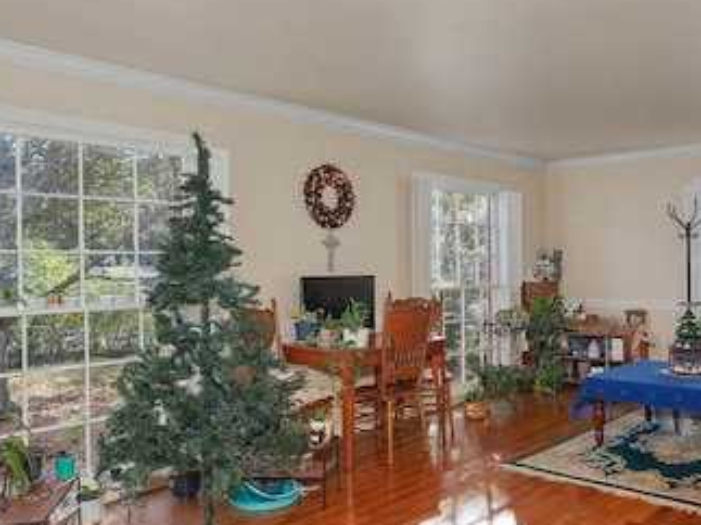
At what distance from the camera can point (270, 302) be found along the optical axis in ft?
16.0

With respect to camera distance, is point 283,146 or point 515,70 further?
point 283,146

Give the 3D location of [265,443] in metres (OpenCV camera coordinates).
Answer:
(-0.42, 0.93, 3.51)

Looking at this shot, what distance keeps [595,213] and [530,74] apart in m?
3.53

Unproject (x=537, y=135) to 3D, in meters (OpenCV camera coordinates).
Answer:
(1.70, -1.15, 5.96)

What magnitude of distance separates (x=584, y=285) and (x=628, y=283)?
0.51 metres

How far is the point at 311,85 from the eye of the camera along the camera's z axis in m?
4.44

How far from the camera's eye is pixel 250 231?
189 inches

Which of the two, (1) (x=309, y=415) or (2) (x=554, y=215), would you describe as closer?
(1) (x=309, y=415)

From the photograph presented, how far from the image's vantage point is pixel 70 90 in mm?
4035

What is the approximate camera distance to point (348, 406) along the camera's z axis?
14.3 feet

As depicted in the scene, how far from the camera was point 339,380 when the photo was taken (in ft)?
14.8

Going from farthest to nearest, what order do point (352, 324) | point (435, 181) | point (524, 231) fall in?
point (524, 231) > point (435, 181) > point (352, 324)

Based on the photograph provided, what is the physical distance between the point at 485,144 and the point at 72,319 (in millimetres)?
4009

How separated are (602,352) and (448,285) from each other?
5.50ft

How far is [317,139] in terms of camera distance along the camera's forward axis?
525 cm

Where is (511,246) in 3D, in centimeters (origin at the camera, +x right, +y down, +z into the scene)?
(171, -17, 695)

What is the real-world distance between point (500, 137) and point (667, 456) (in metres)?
3.14

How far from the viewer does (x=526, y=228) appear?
724 cm

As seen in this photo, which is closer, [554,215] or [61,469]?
[61,469]

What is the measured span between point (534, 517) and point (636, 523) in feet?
1.70

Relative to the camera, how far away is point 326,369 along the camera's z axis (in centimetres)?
445

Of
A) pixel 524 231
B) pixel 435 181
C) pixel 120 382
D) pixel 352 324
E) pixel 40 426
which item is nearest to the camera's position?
pixel 120 382
